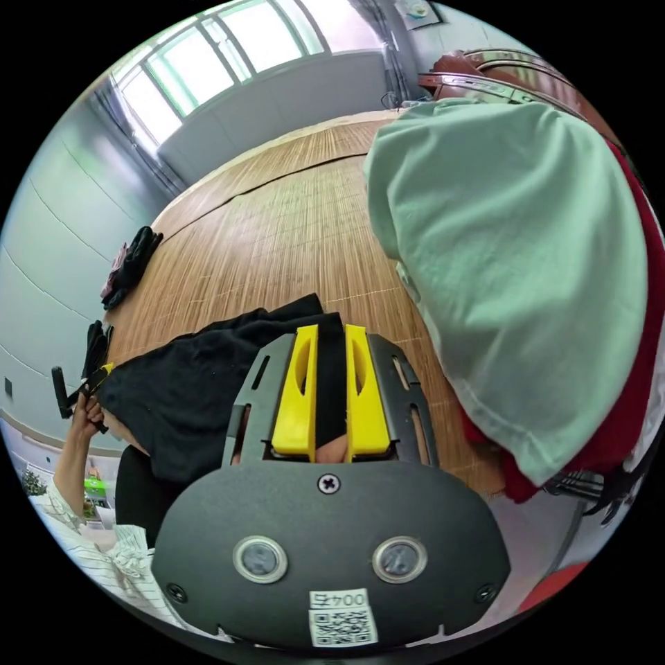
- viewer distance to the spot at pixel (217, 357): 29.3 centimeters.
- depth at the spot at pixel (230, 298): 36.0 centimeters.
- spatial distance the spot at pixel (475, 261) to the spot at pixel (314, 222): 35.5 centimeters.
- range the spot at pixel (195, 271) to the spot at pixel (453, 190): 60.3 centimeters.
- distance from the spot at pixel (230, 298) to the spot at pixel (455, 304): 38.6 centimeters.
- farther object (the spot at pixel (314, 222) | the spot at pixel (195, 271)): The spot at pixel (195, 271).
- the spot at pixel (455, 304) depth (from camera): 12.7 centimeters.
